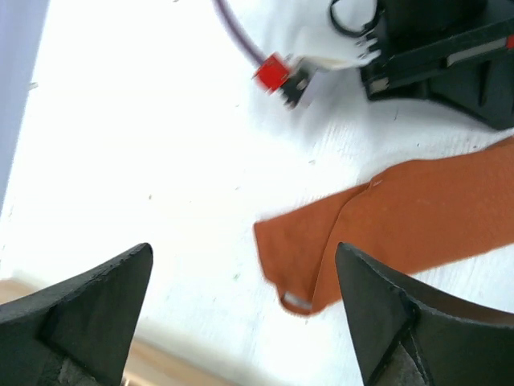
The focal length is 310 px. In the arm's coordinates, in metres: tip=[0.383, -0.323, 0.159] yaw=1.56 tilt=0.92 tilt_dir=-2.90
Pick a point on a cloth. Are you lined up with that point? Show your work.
Cloth: pixel (427, 213)
Spot straight below the gripper: (299, 228)
Error right in the picture ≈ 0.104 m
Error up in the picture ≈ 0.014 m
Picture right, in the arm's axes = (cos(yaw), sin(yaw)) = (cos(1.56), sin(1.56)) = (0.011, 1.000)
Picture up, in the arm's axes = (-sin(yaw), cos(yaw)) = (-1.000, 0.011)
Move = error right · picture right + error up · picture up = 0.104 · (0.011, 1.000) + 0.014 · (-1.000, 0.011) = (-0.013, 0.104) m
Goal = tip + move = (0.383, -0.323) + (-0.013, 0.104) = (0.370, -0.219) m
Distance to move = √((-0.013)² + 0.104²) = 0.105 m
Lined up (within 0.02 m)? 0.105 ≥ 0.02, so no
